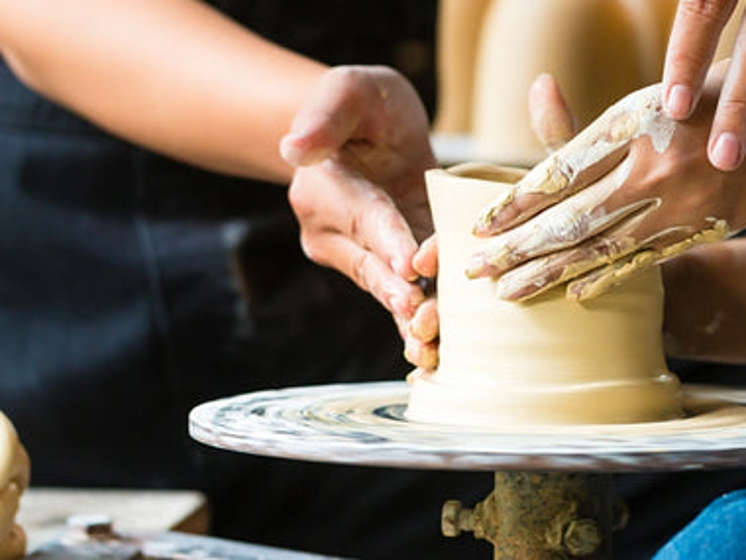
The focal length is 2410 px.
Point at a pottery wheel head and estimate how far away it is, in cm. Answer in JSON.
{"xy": [532, 447], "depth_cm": 94.5}
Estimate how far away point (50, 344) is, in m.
1.399
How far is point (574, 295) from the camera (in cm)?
102.7
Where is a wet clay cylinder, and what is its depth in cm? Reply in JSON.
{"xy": [534, 336], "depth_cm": 103.7}
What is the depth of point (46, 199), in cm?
140.1
